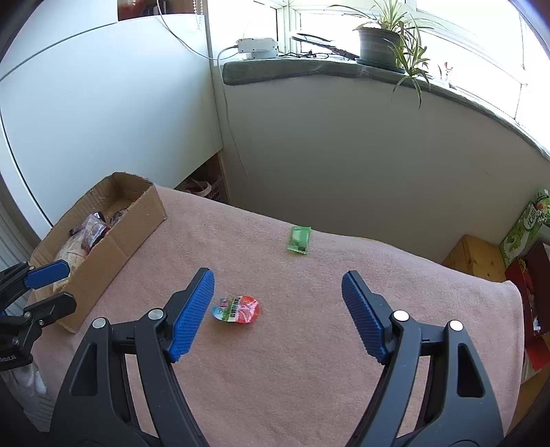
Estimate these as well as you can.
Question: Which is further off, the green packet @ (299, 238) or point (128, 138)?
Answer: Point (128, 138)

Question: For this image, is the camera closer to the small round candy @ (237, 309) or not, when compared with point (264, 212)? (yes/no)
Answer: Yes

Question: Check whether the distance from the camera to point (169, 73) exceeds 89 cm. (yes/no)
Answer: No

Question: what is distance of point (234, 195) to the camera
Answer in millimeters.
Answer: 870 mm

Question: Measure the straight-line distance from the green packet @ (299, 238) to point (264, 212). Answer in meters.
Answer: 0.600 m

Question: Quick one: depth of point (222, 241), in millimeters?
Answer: 268 mm

